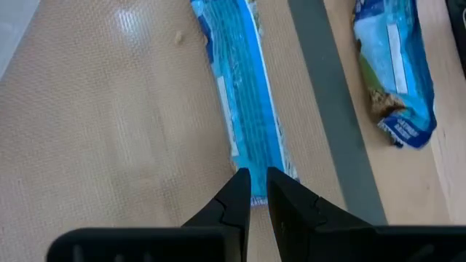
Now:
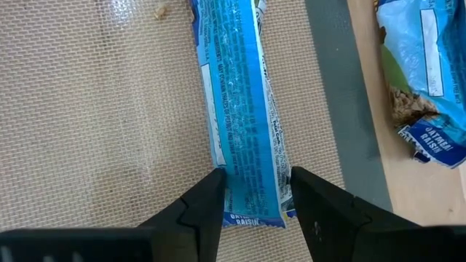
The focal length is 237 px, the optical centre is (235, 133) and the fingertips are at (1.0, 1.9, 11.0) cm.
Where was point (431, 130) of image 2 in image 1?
[401, 121]
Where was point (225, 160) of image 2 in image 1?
[239, 151]
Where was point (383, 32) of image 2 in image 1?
[359, 43]
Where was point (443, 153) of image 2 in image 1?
[412, 138]
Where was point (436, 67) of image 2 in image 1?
[401, 70]
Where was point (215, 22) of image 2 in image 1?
[228, 44]
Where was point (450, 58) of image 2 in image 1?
[412, 63]
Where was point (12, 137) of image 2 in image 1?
[69, 143]
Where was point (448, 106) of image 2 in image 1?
[413, 101]
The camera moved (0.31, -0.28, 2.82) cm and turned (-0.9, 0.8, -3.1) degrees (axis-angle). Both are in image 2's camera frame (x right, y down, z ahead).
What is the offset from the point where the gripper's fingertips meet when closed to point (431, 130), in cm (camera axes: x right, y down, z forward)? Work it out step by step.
Same point in image 1: (401, 121)
Lens distortion: small
Corrected for the turn = (401, 121) rotated by (0.9, -0.8, 3.1) degrees = (397, 126)
Disparity in x = 397 − 431 = -34 px
Pixels from centre = 397 − 235 = 162 px
Depth = (focal length × move right − pixels from centre × move ahead) ÷ disparity = (237 × 0.31 − 162 × 2.82) ÷ (-34) = (73.47 − 456.84) ÷ (-34) = -383.37 ÷ (-34) = 11.3 cm
Right of the camera ≈ 9.5 cm
Down from the camera ≈ -0.1 cm
From the fingertips = (right, down, depth) − fingertips = (9.5, -0.1, 11.3) − (1.0, 1.9, 11.0) = (8.5, -2.0, 0.3) cm
Between the fingers? no
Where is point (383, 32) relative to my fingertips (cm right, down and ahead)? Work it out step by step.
Same point in image 1: (359, 43)
Lens distortion: small
Corrected for the turn = (359, 43) rotated by (0.9, -0.8, 3.1) degrees = (360, 46)
Disparity in x = 360 − 383 = -23 px
Pixels from centre = 360 − 235 = 125 px
Depth = (focal length × move right − pixels from centre × move ahead) ÷ disparity = (237 × 0.31 − 125 × 2.82) ÷ (-23) = (73.47 − 352.5) ÷ (-23) = -279.03 ÷ (-23) = 12.1 cm
Right of the camera ≈ 7.7 cm
Down from the camera ≈ -5.2 cm
From the fingertips = (right, down, depth) − fingertips = (7.7, -5.2, 12.1) − (1.0, 1.9, 11.0) = (6.7, -7.1, 1.1) cm
Between the fingers? no
